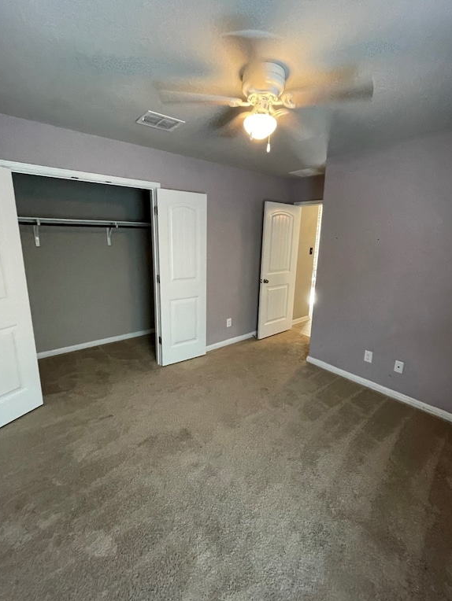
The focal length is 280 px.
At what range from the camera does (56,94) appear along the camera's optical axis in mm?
1739

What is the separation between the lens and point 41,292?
344cm

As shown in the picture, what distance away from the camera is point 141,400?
107 inches

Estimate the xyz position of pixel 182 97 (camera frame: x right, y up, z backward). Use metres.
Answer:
(-0.27, 1.26, -1.69)

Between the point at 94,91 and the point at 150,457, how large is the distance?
2.45m

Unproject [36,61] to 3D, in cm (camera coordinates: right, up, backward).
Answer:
(-96, 122, -140)

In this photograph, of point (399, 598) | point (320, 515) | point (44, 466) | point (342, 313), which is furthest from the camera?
point (342, 313)

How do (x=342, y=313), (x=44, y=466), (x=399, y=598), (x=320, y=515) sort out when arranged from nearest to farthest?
(x=399, y=598)
(x=320, y=515)
(x=44, y=466)
(x=342, y=313)

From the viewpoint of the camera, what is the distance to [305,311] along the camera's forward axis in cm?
509

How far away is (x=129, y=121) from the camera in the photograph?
6.96 feet

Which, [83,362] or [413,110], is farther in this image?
[83,362]

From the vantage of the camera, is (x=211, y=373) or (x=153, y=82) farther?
(x=211, y=373)

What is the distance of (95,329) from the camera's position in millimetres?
3944

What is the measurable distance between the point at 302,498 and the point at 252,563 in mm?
489

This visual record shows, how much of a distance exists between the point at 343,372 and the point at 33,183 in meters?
4.17

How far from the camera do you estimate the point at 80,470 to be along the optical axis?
194 cm

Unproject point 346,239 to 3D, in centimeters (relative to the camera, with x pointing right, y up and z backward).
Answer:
(128, 66, -295)

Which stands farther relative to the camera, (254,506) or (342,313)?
(342,313)

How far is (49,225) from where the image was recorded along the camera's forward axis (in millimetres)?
3355

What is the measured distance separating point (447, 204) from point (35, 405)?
155 inches

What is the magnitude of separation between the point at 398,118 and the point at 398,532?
262 cm

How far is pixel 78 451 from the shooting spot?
2098 millimetres

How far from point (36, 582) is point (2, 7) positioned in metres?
2.46
